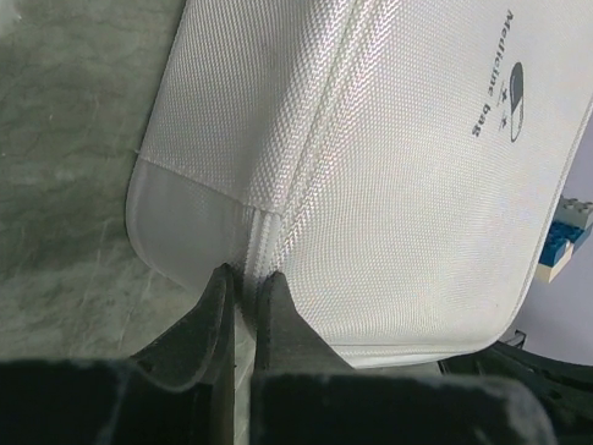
### If you measured from the camera, would pixel (462,329) or pixel (296,220) be closer?
A: pixel (296,220)
B: pixel (462,329)
A

### Where along the depth axis is pixel (27,226), counting from the camera?
A: 0.08m
B: 0.17m
C: 0.79m
D: 0.37m
B

### Please tell me the depth of pixel (169,193) as seen from the camera.
A: 0.68m
B: 0.17m
C: 0.08m
D: 0.34m
B

### In this picture, how far from the camera is pixel (270,120)?
A: 0.07m
B: 0.14m
B

